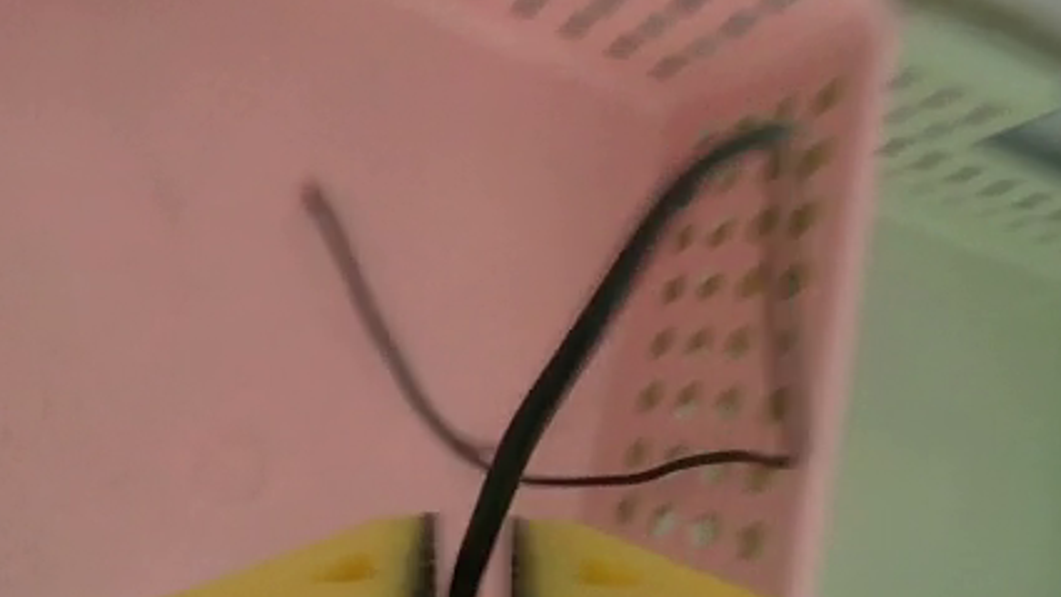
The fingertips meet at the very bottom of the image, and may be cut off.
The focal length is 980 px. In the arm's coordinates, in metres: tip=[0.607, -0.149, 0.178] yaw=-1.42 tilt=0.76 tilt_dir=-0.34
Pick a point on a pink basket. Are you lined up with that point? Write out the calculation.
Pink basket: at (33, 363)
Where the gripper would land, going straight down: (218, 474)
Gap right in the image ≈ -0.043 m
Gap up in the image ≈ 0.026 m
Image right, in the arm's axes = (cos(yaw), sin(yaw)) = (cos(-1.42), sin(-1.42)) = (0.150, -0.989)
Image up, in the arm's axes = (-sin(yaw), cos(yaw)) = (0.989, 0.150)
Move = gap right * image right + gap up * image up = -0.043 * (0.150, -0.989) + 0.026 * (0.989, 0.150) = (0.019, 0.046) m
Target = tip + move = (0.607, -0.149) + (0.019, 0.046) = (0.626, -0.103) m
Length of the move = sqrt(0.019^2 + 0.046^2) = 0.050 m
Lined up (within 0.02 m)? 0.050 >= 0.02, so no
